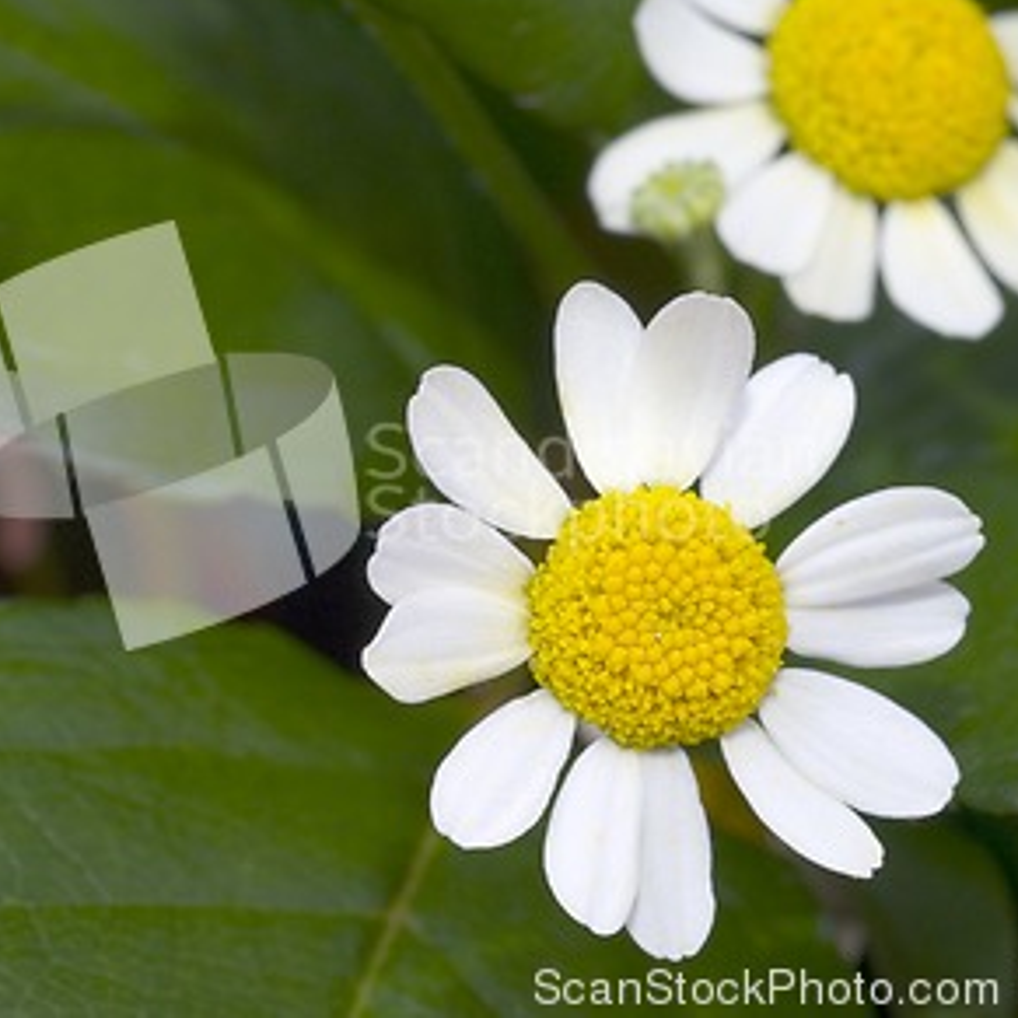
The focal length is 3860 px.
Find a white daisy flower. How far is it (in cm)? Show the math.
Position in the image: (666, 613)
Opposite edges: (561, 306), (708, 928)
Apparent span = √((708 - 561)² + (928 - 306)²) = 639 px
Real span ≈ 2.0 cm
Distance = focal length × real span / apparent span = 3860 × 2.0 / 639 = 12.1 cm
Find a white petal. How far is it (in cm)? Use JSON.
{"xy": [596, 379], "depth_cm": 12.2}
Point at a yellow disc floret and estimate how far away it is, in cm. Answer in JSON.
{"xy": [655, 617], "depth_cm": 12.0}
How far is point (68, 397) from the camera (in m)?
0.141
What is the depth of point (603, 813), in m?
0.120
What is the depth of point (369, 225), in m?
0.159
